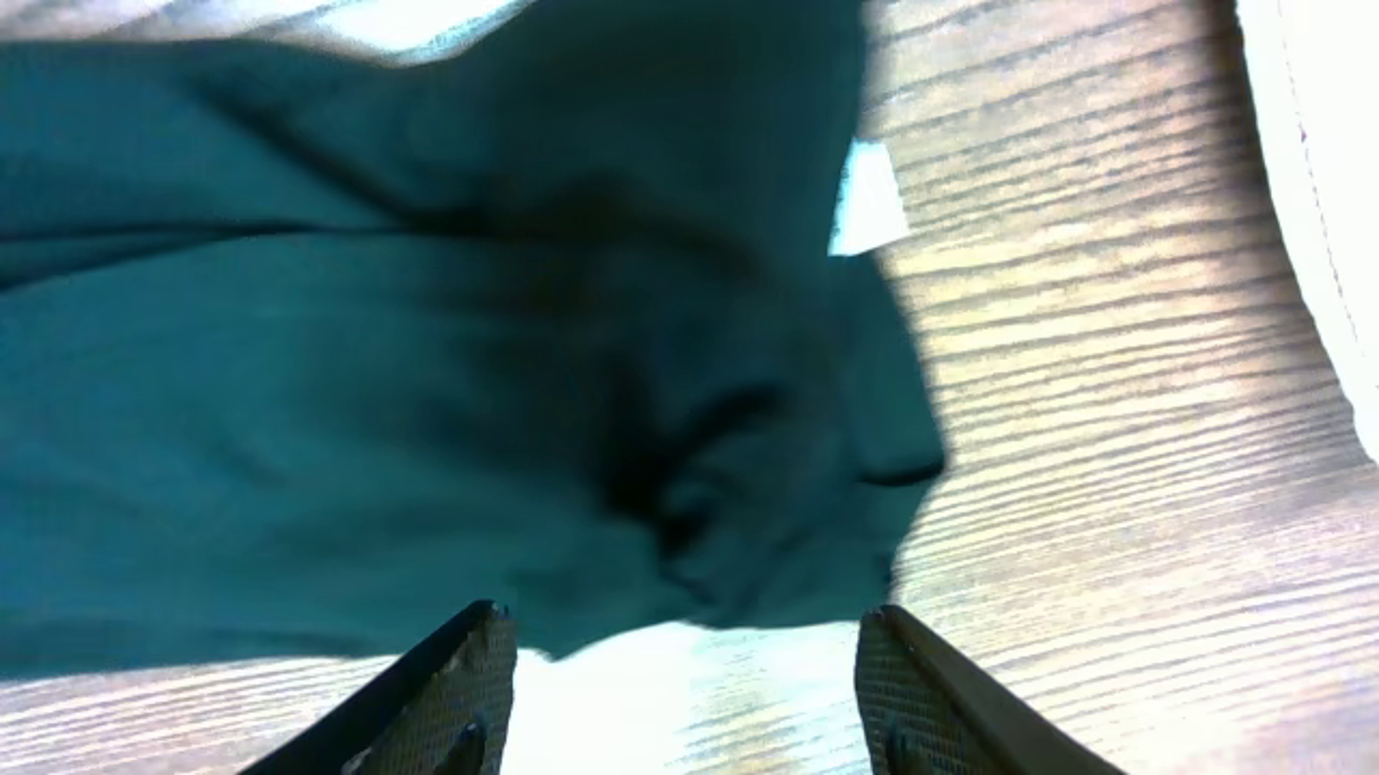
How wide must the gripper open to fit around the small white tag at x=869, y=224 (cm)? About 1.6 cm.
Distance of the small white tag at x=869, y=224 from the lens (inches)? About 7.0 in.
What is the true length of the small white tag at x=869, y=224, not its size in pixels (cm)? About 2.6 cm.
